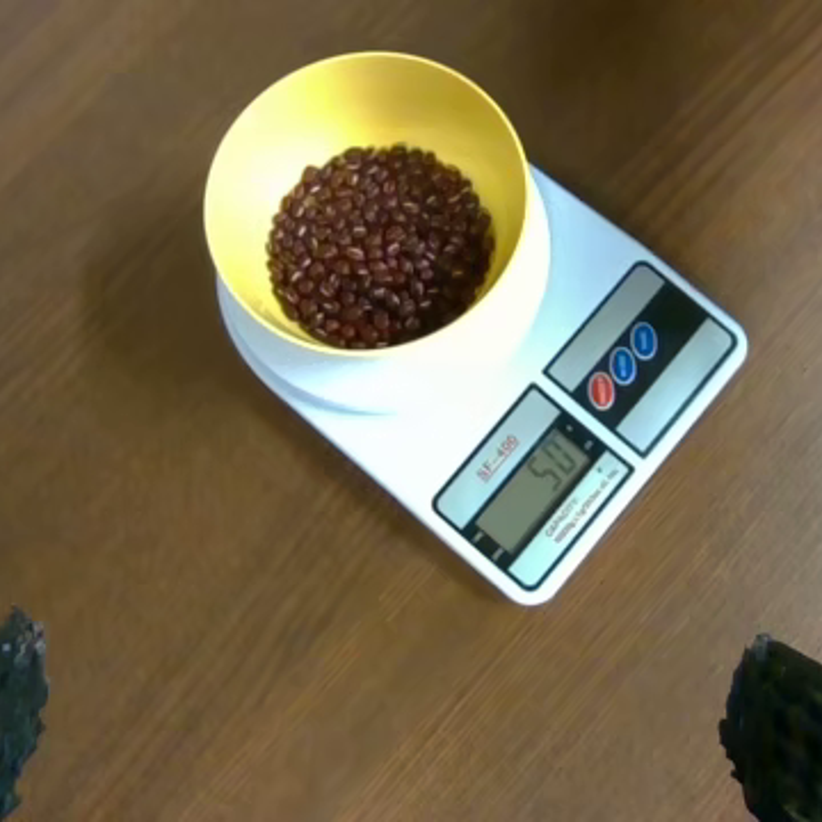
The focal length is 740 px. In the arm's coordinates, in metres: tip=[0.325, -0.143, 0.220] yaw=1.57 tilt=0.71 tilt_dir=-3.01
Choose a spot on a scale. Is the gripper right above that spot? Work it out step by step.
Scale: at (517, 460)
Spot straight below the gripper: (453, 623)
Offset right in the image: about 0.027 m
Offset up in the image: about 0.066 m
Image right, in the arm's axes = (cos(yaw), sin(yaw)) = (cos(1.57), sin(1.57)) = (0.001, 1.000)
Image up, in the arm's axes = (-sin(yaw), cos(yaw)) = (-1.000, 0.001)
Move = offset right * image right + offset up * image up = 0.027 * (0.001, 1.000) + 0.066 * (-1.000, 0.001) = (-0.066, 0.027) m
New position = tip + move = (0.325, -0.143) + (-0.066, 0.027) = (0.259, -0.116) m
Length of the move = sqrt((-0.066)^2 + 0.027^2) = 0.071 m
Lined up (within 0.02 m)? 0.071 >= 0.02, so no
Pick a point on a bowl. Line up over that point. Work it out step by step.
Bowl: at (375, 99)
Spot straight below the gripper: (453, 623)
Offset right in the image: about -0.027 m
Offset up in the image: about 0.204 m
Image right, in the arm's axes = (cos(yaw), sin(yaw)) = (cos(1.57), sin(1.57)) = (0.001, 1.000)
Image up, in the arm's axes = (-sin(yaw), cos(yaw)) = (-1.000, 0.001)
Move = offset right * image right + offset up * image up = -0.027 * (0.001, 1.000) + 0.204 * (-1.000, 0.001) = (-0.204, -0.027) m
New position = tip + move = (0.325, -0.143) + (-0.204, -0.027) = (0.121, -0.170) m
Length of the move = sqrt((-0.204)^2 + (-0.027)^2) = 0.206 m
Lined up to begin with (within 0.02 m)? 0.206 >= 0.02, so no
